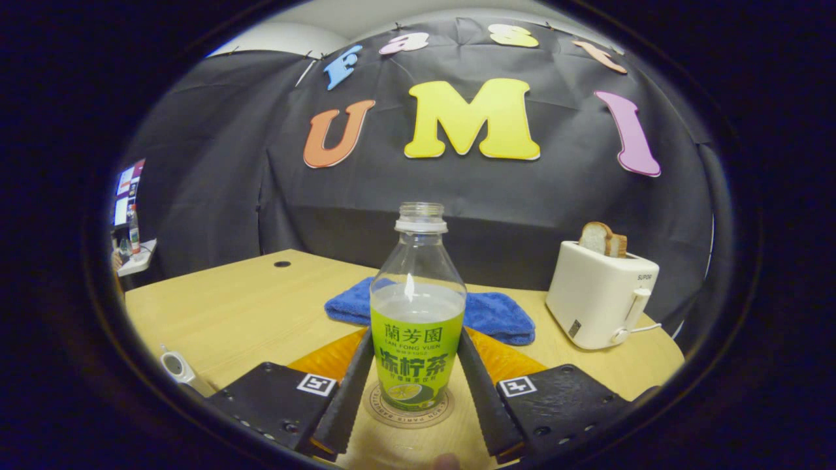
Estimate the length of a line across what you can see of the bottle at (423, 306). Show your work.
Actual size ≈ 5.6 cm
Opposite edges: (370, 306), (464, 306)
Size in the image = 464 - 370 = 94 px
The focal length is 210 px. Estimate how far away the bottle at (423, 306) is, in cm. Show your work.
Distance from the camera = focal length · actual size / size in the image = 210 · 5.6 / 94 = 12.5 cm
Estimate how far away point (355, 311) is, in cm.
30.5
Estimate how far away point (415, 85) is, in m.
0.52
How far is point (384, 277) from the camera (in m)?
0.12
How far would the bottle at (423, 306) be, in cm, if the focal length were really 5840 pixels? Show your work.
Distance from the camera = focal length · actual size / size in the image = 5840 · 5.6 / 94 = 347.9 cm
